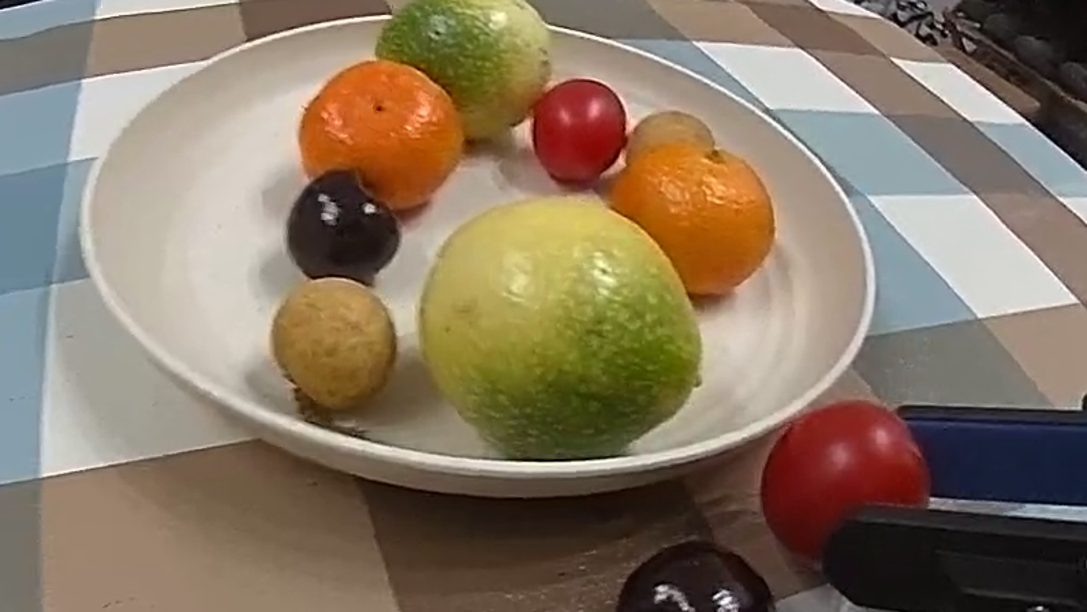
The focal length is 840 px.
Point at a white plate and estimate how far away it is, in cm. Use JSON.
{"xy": [185, 202], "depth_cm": 22.1}
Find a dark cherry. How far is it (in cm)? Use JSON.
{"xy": [344, 234], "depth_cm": 19.5}
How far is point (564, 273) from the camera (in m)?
0.15
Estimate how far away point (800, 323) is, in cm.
21.1
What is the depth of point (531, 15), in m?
0.24
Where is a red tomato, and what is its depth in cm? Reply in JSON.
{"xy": [845, 455], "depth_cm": 13.5}
